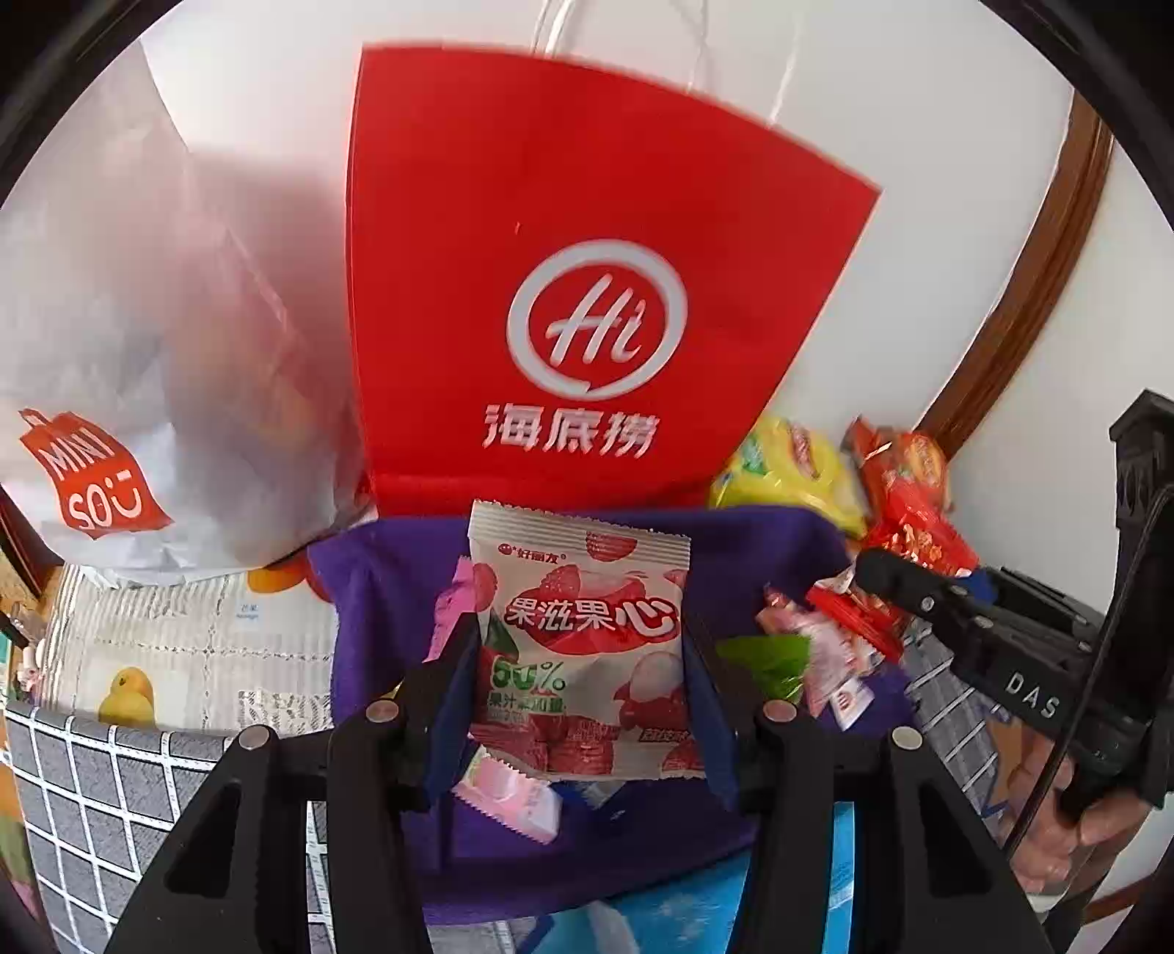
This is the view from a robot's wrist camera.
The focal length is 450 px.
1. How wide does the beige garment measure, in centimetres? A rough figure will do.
No beige garment in view, so I can't say.
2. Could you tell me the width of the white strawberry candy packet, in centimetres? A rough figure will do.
5 centimeters
